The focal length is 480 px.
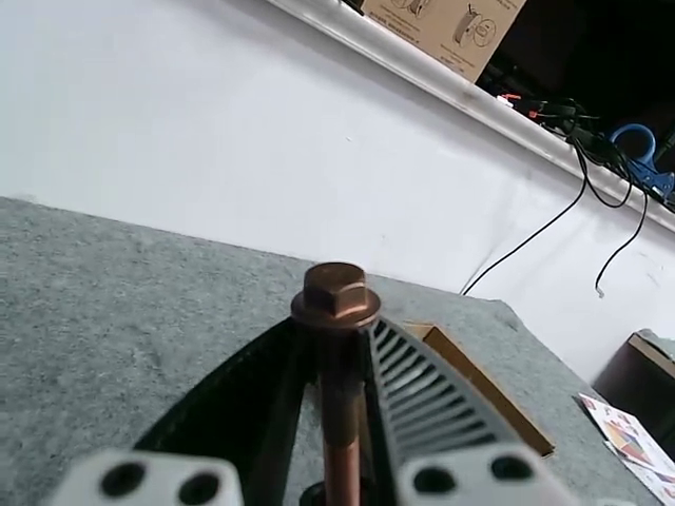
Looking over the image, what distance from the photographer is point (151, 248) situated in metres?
0.409

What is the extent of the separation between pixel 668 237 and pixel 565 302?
255mm

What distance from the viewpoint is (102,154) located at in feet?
1.421

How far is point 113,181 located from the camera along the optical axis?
1.478 feet

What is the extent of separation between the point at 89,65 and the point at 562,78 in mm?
723

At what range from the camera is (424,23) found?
0.513 meters

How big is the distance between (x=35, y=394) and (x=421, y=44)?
0.478 meters

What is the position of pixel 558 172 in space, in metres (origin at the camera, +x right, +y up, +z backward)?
(0.343, 0.128, -0.741)

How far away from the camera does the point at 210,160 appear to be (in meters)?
0.487

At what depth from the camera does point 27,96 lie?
38.1 cm

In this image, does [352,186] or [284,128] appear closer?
[284,128]

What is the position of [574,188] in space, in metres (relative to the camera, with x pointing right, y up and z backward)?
(0.388, 0.109, -0.782)

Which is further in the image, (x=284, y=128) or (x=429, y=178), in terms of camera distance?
(x=429, y=178)

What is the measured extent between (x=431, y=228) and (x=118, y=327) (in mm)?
477

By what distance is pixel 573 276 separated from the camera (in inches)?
34.80

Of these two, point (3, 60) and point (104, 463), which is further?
point (3, 60)

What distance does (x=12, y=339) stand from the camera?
0.871 ft

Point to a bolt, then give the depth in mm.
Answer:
(335, 298), 114 mm
